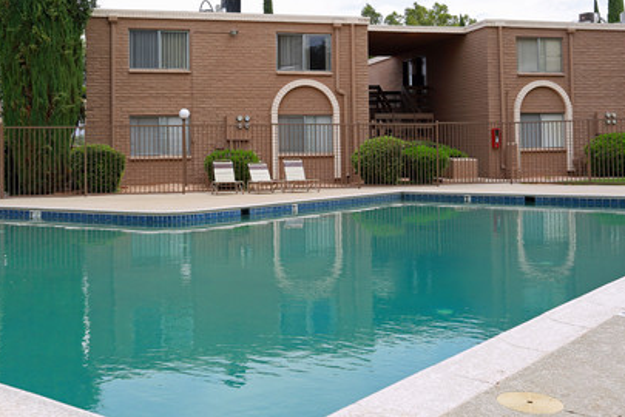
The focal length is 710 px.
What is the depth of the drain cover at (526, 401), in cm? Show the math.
Edges: (496, 398), (563, 408)
Actual size ≈ 30.6 cm
Size in pixels = √((563 − 496)² + (408 − 398)²) = 68 px
Depth = focal length × actual size ÷ size in pixels = 710 × 30.6 ÷ 68 = 319.5 cm
